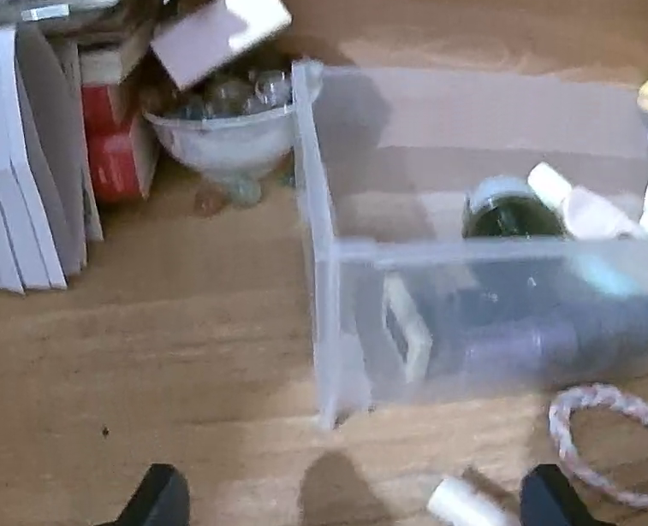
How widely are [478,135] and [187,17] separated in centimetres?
17.4

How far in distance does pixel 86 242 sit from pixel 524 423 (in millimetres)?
240

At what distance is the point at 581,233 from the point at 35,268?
285mm

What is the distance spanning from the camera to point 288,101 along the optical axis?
10.99 inches

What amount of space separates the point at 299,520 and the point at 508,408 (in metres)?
0.090

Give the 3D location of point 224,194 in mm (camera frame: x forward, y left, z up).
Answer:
(297, 57, 40)

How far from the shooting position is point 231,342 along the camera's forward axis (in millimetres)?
215

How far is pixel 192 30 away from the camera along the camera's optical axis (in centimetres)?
26.0

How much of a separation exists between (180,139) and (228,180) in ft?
0.128

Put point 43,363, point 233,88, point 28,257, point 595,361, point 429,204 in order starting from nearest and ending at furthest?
point 595,361 < point 43,363 < point 28,257 < point 233,88 < point 429,204

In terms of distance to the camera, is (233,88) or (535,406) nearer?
(535,406)

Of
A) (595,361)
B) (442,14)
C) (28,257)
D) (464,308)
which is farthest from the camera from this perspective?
(442,14)

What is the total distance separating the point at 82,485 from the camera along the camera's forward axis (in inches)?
6.31

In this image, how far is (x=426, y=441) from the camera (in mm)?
176

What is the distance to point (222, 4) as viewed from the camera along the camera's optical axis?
0.258 m

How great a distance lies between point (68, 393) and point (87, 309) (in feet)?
0.164

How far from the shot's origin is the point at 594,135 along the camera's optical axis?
29.0 cm

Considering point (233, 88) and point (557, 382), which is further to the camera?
point (233, 88)

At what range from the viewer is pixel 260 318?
0.226 meters

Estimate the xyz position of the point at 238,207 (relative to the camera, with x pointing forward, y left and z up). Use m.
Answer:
(0.296, 0.048, 0.032)

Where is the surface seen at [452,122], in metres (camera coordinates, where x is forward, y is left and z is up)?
(0.280, -0.070, 0.079)

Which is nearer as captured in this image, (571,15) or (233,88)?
(233,88)

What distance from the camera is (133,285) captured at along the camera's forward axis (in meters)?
0.245
